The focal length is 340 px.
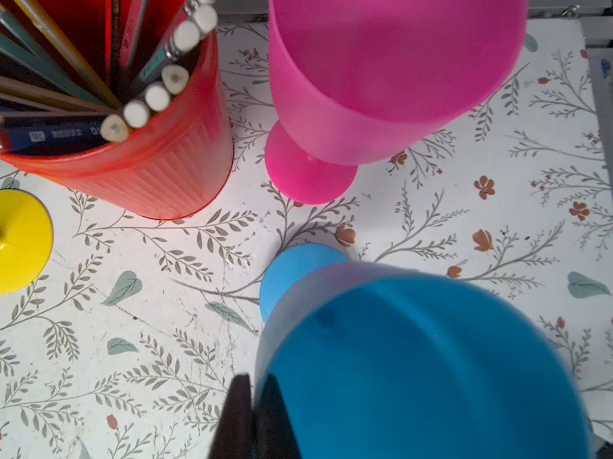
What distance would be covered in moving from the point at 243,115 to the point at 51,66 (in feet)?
0.48

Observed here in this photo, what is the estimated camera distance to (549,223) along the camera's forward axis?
296mm

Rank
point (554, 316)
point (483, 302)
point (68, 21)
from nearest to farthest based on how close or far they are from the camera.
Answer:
1. point (483, 302)
2. point (68, 21)
3. point (554, 316)

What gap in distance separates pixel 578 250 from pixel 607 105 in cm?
13.6

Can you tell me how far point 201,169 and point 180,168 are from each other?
25mm

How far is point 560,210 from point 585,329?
0.277 feet

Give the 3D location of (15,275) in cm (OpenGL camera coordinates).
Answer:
(-22.0, -3.4, -22.8)

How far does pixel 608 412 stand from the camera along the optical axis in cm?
28.9

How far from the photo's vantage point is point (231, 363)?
250 millimetres

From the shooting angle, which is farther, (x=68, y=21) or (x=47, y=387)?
(x=47, y=387)

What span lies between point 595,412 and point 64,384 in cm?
38.3

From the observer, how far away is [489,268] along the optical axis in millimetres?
286

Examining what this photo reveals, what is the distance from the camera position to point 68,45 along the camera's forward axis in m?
0.13

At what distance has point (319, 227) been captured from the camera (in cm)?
26.8

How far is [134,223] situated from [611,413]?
372 mm

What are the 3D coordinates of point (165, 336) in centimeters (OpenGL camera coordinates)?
(-10.6, -7.4, -24.4)

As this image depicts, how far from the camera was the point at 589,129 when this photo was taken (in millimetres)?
307

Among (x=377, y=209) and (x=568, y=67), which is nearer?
(x=377, y=209)

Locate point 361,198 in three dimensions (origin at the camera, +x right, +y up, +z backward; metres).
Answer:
(0.041, 0.024, -0.275)

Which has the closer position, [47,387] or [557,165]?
[47,387]

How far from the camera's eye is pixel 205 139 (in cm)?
15.0

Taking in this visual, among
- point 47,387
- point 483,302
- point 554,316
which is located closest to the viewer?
point 483,302

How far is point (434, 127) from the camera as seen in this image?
11.0cm
